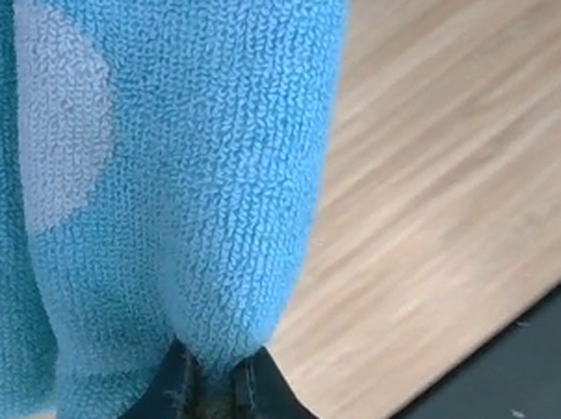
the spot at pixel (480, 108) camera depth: 20.9 centimetres
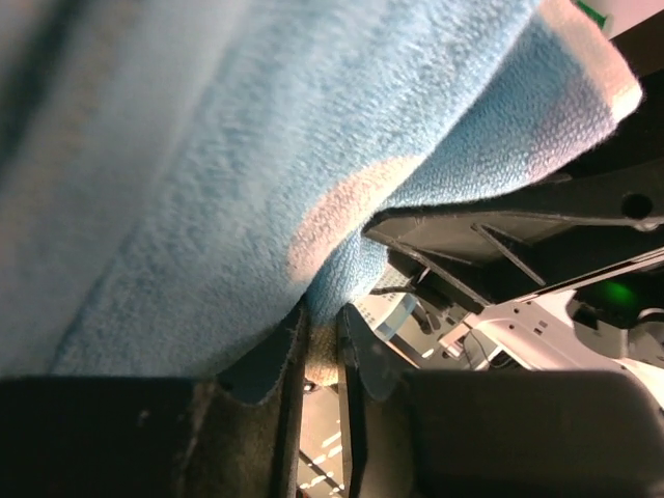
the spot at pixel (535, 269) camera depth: 15.3 centimetres
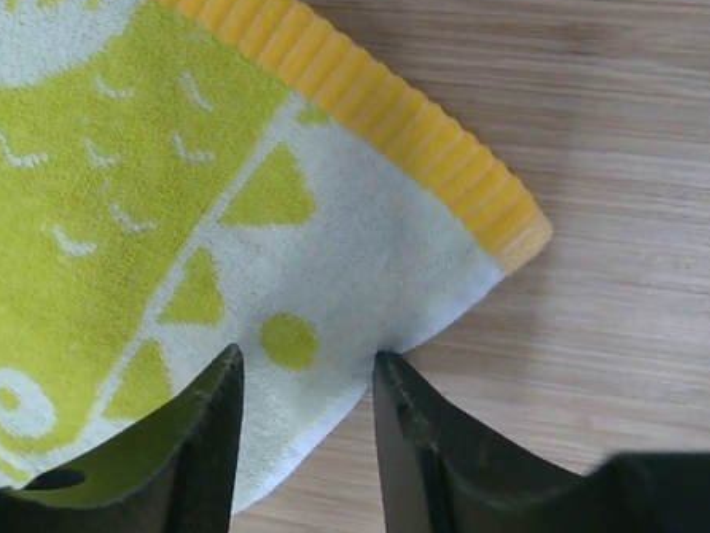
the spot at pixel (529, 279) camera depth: 13.9 centimetres
